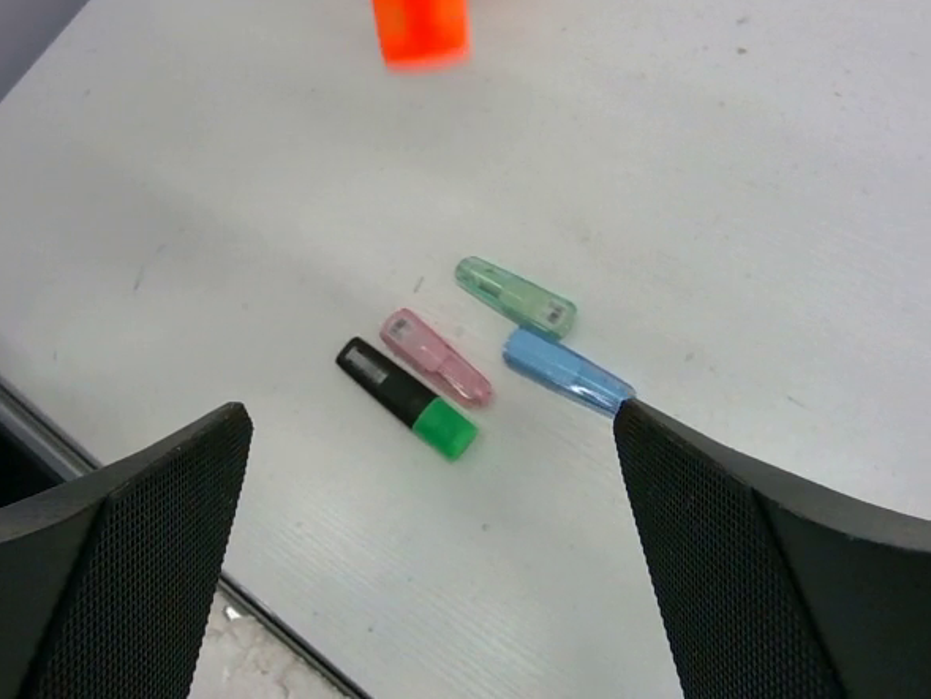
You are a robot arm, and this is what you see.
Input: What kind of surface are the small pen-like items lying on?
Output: They are lying on a flat, whitish surface with some small marks and specks.
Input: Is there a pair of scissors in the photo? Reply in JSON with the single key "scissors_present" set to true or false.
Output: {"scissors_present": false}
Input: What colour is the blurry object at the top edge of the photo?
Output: The blurry object at the top edge is bright orange-red.
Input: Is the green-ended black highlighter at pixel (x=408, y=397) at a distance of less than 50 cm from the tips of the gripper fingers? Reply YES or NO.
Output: YES.
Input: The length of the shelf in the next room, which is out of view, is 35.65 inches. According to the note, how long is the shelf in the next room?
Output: The shelf in the next room is 35.65 inches long.
